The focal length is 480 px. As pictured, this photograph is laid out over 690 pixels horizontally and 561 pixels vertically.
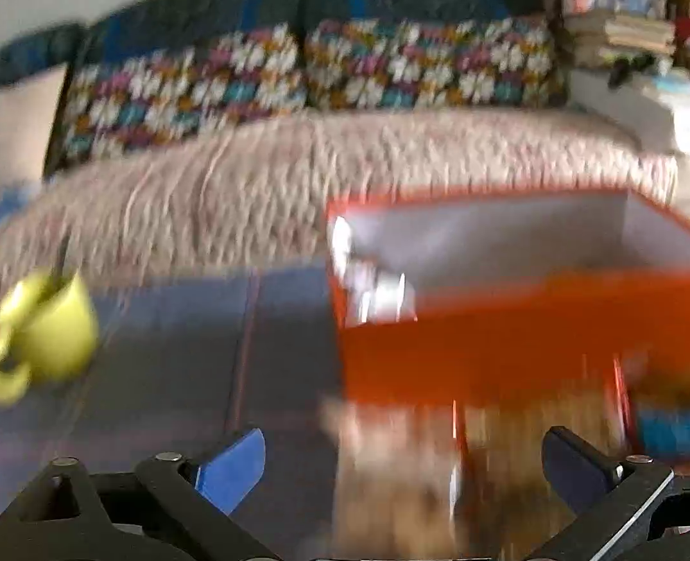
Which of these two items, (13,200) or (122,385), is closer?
(122,385)

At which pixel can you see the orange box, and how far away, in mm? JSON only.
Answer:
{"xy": [539, 334], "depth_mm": 244}

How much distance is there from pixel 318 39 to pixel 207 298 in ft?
3.511

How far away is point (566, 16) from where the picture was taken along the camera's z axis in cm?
129.5

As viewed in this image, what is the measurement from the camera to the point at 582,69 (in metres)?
1.205

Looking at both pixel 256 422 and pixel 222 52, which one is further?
pixel 222 52

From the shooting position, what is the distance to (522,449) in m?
0.211

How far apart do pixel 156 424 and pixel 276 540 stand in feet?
0.452

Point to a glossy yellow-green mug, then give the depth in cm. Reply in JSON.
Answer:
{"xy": [45, 334], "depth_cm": 35.6}

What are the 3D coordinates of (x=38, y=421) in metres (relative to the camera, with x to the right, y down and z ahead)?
(-0.262, 0.109, 0.329)

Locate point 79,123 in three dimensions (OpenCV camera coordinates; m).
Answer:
(-0.763, -0.454, 1.163)

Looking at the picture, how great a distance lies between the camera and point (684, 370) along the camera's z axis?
251 mm

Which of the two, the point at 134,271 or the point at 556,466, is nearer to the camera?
the point at 556,466

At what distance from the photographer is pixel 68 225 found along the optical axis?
791 mm

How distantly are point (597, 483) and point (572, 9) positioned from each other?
1640 mm

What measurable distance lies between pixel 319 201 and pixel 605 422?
665 mm

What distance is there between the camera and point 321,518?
0.241 m

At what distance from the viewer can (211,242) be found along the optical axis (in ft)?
2.663

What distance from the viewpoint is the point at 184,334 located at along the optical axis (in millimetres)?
418
